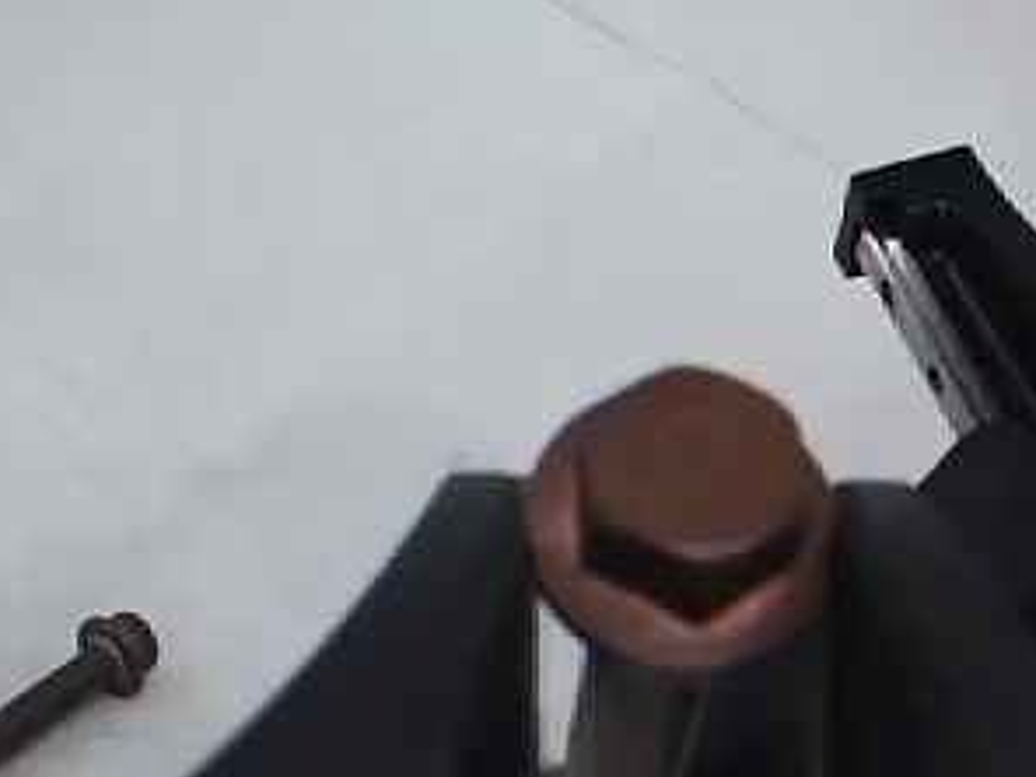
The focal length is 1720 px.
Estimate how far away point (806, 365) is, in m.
0.612
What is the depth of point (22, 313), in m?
0.496
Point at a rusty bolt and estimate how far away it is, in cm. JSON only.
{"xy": [680, 498], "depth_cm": 10.6}
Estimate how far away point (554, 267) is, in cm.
60.9
